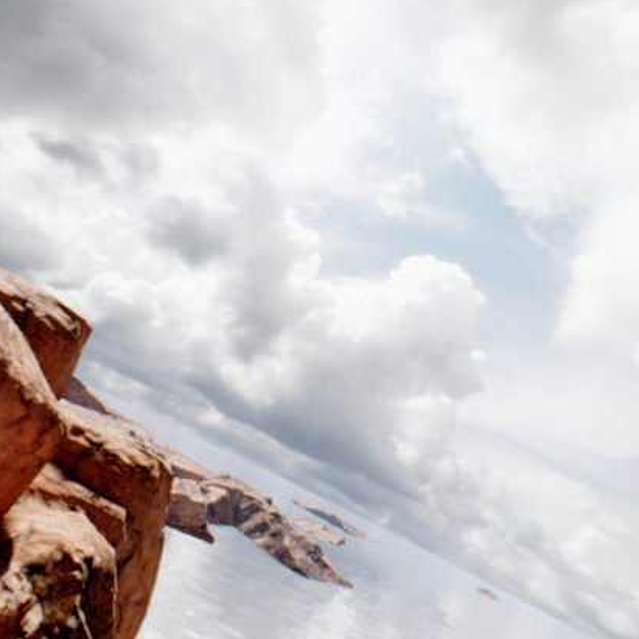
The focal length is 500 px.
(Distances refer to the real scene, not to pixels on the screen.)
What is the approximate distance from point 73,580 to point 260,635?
62523 millimetres

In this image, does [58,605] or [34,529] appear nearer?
[58,605]

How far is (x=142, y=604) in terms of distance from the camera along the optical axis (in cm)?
5157

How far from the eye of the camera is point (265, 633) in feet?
276

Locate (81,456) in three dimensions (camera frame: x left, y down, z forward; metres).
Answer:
(21.94, 12.18, 47.37)

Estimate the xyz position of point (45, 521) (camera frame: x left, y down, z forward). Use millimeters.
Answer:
(17309, 12453, 32952)

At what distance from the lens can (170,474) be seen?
56974 mm

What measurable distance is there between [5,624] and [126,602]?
88.9ft

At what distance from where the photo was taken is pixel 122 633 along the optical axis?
49.3m

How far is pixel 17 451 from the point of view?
3032 cm

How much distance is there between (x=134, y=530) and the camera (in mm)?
49171

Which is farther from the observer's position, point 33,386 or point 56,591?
point 33,386

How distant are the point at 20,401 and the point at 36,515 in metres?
9.06

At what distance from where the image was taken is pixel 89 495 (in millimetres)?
45329

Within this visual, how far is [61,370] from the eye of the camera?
131ft

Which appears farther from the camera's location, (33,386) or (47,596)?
(33,386)

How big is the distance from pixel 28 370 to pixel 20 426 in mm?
3470

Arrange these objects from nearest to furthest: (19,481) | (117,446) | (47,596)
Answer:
(47,596) < (19,481) < (117,446)

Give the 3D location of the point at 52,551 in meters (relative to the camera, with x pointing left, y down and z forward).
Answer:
(15.28, 12.92, 29.94)

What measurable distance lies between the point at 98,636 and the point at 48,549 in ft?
22.3

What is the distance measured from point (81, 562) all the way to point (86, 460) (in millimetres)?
18471

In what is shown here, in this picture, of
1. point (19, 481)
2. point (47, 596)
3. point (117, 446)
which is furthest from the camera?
point (117, 446)

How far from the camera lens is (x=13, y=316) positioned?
34984 mm
